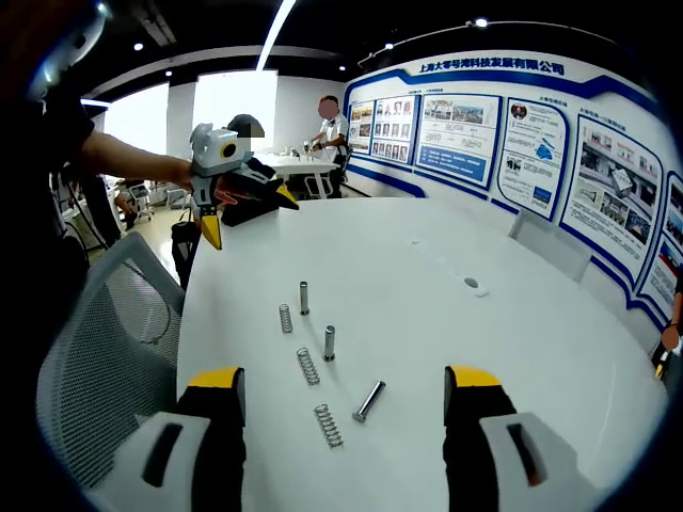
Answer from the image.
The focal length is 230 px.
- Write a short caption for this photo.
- Small metal parts on a white table
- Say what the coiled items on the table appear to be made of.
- They appear to be made of metal wire.
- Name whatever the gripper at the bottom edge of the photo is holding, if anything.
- Nothing; its jaws are open
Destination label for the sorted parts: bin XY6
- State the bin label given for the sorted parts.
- The sorted parts go to bin XY6.
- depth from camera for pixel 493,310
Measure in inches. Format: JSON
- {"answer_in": 15.3}
